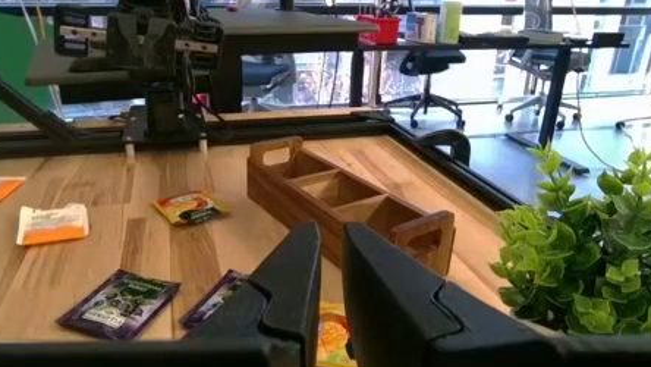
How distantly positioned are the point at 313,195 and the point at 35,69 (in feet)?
2.294

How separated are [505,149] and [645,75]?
2.087 metres

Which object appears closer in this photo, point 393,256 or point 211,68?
point 393,256

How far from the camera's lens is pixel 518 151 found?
3396 mm

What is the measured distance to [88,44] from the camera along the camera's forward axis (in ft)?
1.655

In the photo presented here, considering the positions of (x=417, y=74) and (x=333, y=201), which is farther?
(x=417, y=74)

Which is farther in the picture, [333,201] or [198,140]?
[198,140]

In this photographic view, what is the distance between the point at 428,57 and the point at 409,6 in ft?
1.384

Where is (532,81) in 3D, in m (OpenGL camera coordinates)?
(1.680, 0.834, -3.949)

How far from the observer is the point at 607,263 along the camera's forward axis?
0.261 metres

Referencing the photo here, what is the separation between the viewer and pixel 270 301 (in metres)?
0.068

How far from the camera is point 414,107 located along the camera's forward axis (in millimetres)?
3826

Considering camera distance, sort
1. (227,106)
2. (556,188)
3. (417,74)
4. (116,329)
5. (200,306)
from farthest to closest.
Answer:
(417,74) → (227,106) → (200,306) → (116,329) → (556,188)

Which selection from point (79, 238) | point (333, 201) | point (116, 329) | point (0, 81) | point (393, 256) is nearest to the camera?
point (393, 256)

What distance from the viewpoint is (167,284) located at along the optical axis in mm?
398

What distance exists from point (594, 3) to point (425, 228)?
4.573 meters

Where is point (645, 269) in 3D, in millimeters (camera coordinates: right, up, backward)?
(162, -43, -255)

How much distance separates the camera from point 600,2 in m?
4.104

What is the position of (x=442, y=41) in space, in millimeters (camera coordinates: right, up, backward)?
(605, 743, -2501)

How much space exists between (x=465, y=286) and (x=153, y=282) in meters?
0.268

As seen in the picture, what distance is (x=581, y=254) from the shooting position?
264mm

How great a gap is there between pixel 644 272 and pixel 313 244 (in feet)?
0.764

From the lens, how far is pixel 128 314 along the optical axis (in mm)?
359
